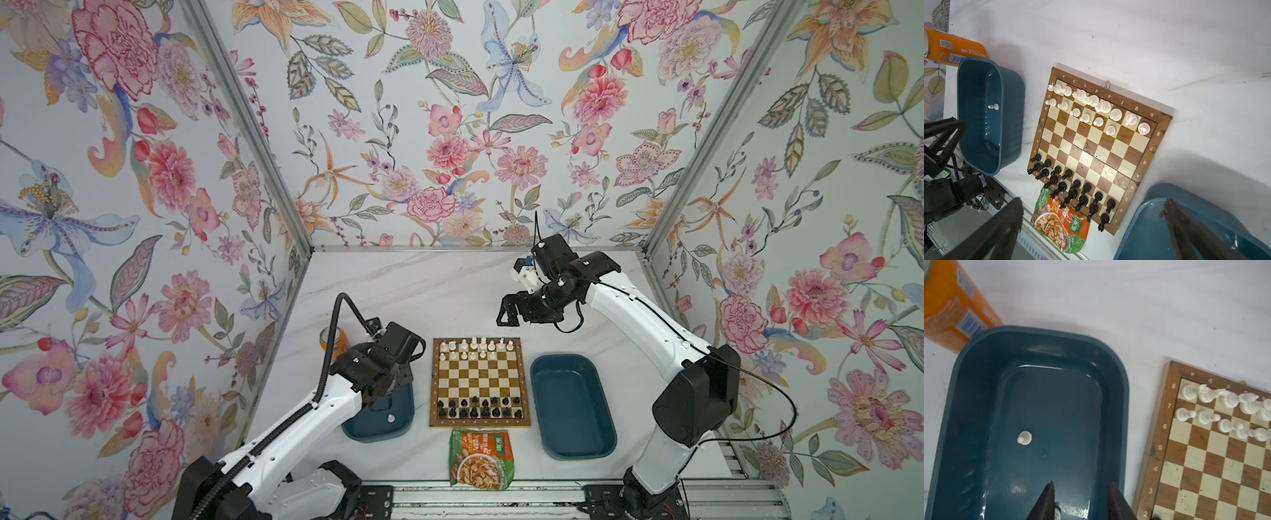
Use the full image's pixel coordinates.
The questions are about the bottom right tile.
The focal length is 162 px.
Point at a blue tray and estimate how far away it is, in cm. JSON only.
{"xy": [972, 409], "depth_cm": 17.2}
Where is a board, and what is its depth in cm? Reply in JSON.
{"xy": [1163, 414], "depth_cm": 20.6}
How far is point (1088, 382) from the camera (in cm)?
21.6
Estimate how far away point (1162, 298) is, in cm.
24.0
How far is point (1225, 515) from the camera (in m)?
0.198
